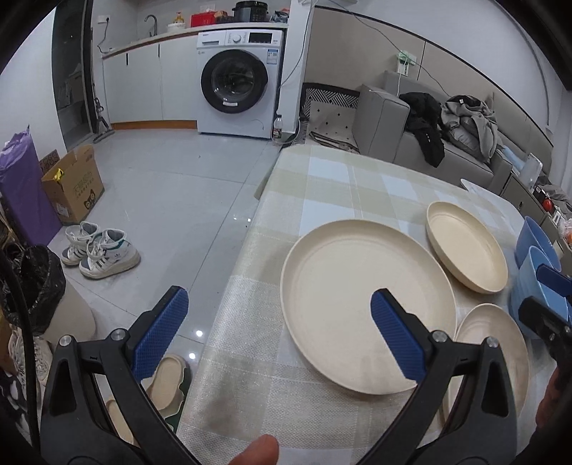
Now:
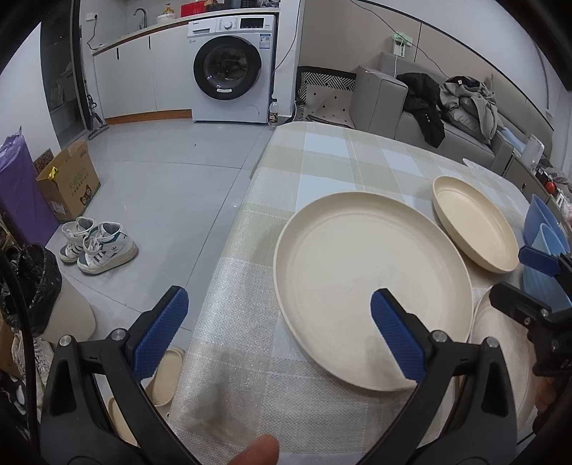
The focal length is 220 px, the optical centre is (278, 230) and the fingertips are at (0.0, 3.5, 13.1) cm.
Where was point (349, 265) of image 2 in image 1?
[345, 285]
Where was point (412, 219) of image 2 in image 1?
[404, 245]
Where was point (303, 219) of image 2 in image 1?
[307, 244]
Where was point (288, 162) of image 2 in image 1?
[293, 187]
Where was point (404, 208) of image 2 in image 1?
[398, 235]
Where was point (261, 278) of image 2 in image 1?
[267, 295]
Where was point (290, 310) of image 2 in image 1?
[294, 323]
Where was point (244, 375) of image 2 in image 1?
[251, 379]
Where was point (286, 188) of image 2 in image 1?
[291, 212]
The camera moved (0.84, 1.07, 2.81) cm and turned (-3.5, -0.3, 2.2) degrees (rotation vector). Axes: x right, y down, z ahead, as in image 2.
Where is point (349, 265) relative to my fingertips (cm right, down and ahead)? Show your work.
Same point in image 1: (345, 285)
Lens distortion: small
Without the rotation = (345, 285) rotated by (3.5, 0.3, -2.2) degrees = (347, 268)
Disparity in y = 268 − 265 = 3 px, too small to triangulate
Depth by eye ≈ 21.3 cm
Right of the camera ≈ 7.2 cm
Down from the camera ≈ 3.6 cm
From the fingertips = (right, down, depth) − fingertips = (7.2, 3.6, 21.3) − (0.0, 3.5, 13.1) = (7.2, 0.1, 8.2) cm
Is that point where the fingertips would close? no
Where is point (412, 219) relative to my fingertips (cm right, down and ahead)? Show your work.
Same point in image 1: (404, 245)
Lens distortion: too large to triangulate
Depth by eye ≈ 25.3 cm
Right of the camera ≈ 17.8 cm
Down from the camera ≈ -1.6 cm
From the fingertips = (right, down, depth) − fingertips = (17.8, -1.6, 25.3) − (0.0, 3.5, 13.1) = (17.8, -5.1, 12.2) cm
Is that point where the fingertips would close? no
